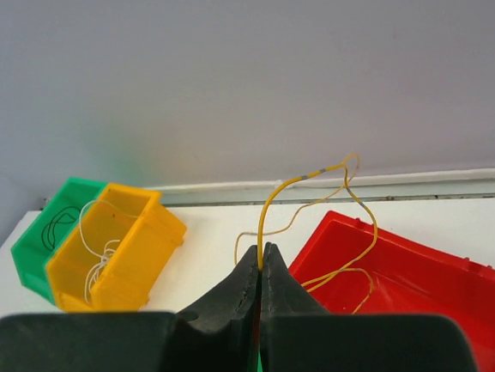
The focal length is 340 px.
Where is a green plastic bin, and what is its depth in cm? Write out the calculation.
Position in the image: (33, 249)
Opposite edges: (28, 287), (75, 177)
Apparent span = √((75 - 28)² + (287 - 177)²) = 120 px
True span ≈ 17.9 cm
Distance from the camera = focal length · true span / apparent span = 340 · 17.9 / 120 = 50.7 cm
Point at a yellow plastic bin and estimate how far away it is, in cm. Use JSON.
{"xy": [118, 216], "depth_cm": 50.0}
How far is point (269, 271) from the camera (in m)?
0.107
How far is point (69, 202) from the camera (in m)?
0.551
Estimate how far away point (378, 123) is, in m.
0.346
